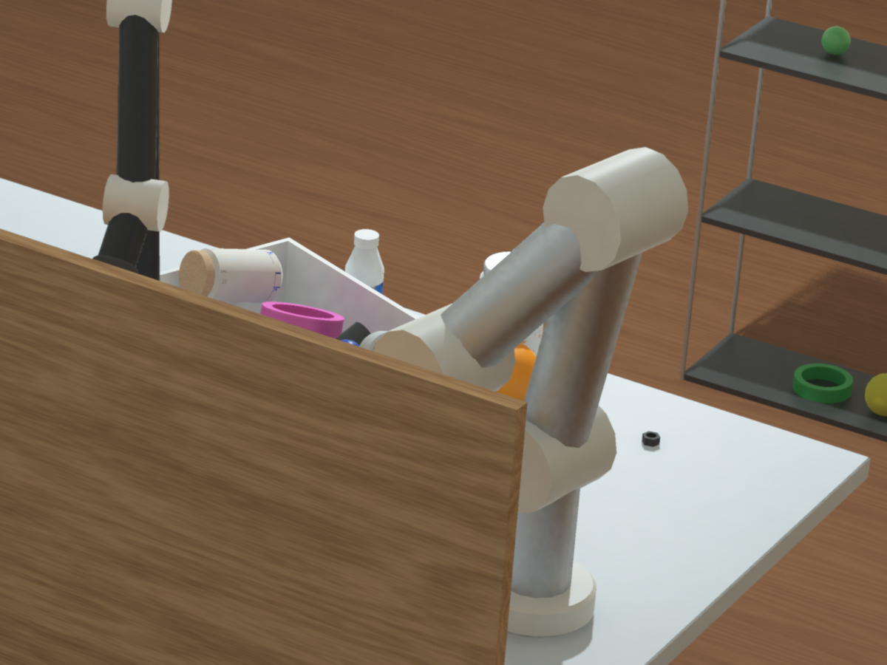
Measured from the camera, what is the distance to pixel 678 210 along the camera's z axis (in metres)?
3.46

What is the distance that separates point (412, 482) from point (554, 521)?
437 mm

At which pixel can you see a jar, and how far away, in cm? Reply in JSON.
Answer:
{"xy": [232, 274], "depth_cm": 411.1}

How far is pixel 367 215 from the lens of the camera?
20.686ft

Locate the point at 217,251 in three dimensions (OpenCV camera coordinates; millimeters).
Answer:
(-272, -98, 4119)

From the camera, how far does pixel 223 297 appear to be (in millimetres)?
4121

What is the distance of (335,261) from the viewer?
20.073ft

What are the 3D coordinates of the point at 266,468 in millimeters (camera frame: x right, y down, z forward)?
(-171, 131, 3306)

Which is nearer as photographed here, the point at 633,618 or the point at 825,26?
the point at 633,618

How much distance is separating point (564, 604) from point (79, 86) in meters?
3.32

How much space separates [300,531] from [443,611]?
0.17 metres

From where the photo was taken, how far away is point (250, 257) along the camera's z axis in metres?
4.14

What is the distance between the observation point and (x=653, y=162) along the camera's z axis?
3.46 m

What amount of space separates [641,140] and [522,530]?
10.314ft

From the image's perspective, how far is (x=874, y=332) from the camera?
6005mm

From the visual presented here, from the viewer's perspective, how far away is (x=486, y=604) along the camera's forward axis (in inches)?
127.00

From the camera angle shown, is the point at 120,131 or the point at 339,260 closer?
the point at 120,131

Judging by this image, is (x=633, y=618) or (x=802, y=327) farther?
(x=802, y=327)
